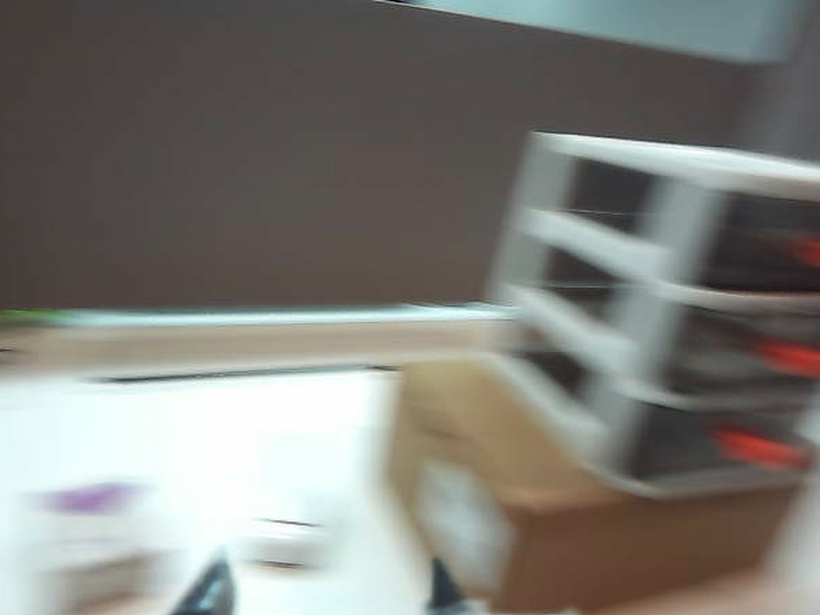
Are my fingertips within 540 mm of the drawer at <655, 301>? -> Yes.
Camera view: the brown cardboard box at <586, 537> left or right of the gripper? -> right
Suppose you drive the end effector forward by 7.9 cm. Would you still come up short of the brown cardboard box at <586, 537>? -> Yes.
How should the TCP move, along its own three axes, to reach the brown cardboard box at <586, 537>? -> Right 107 mm, down 166 mm, forward 164 mm.
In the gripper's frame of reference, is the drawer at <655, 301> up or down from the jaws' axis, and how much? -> Down 50 mm.
